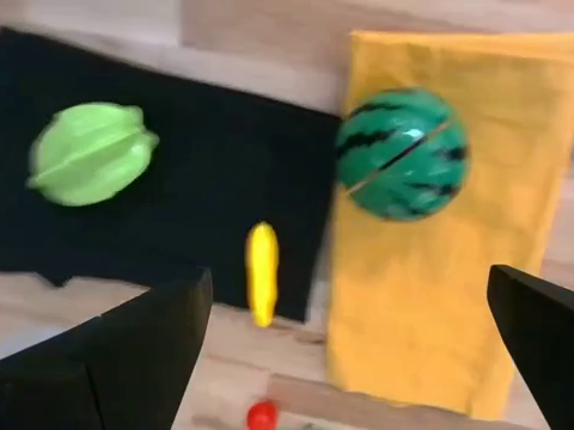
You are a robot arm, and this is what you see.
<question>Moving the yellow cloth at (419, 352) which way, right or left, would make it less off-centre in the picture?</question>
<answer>left</answer>
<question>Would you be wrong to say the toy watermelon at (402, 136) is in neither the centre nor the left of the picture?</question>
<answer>no</answer>
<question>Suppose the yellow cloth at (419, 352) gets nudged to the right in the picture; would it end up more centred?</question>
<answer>no</answer>
